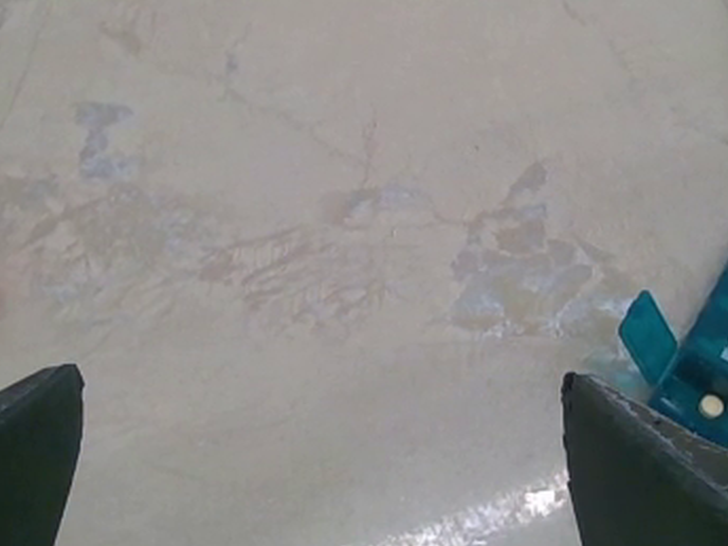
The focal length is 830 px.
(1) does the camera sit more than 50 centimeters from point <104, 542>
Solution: no
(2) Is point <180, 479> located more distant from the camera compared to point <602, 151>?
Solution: no
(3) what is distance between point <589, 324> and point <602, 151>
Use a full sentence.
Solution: The straight-line distance between point <589, 324> and point <602, 151> is 11.4 centimeters.
